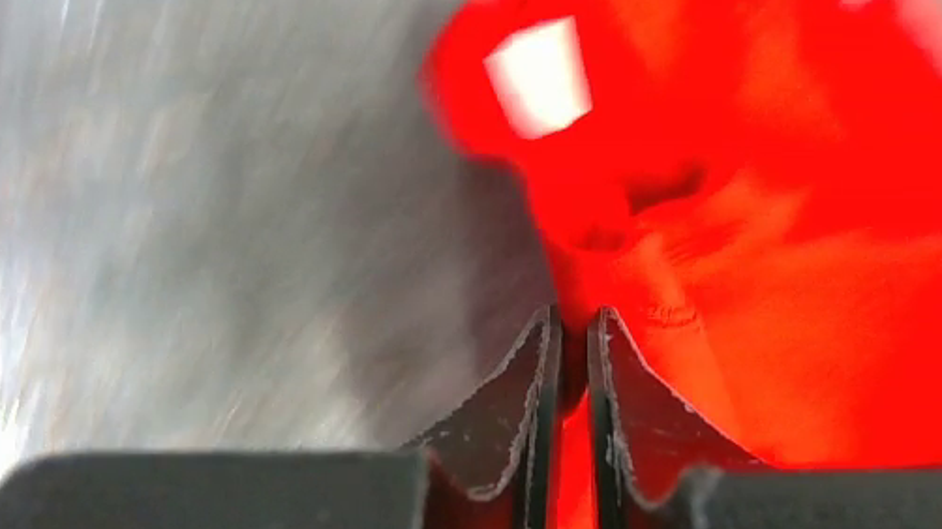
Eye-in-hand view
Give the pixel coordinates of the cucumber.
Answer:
I don't see the cucumber anywhere in the frame.
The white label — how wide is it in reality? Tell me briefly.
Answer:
The true width of the white label is 2.9cm.
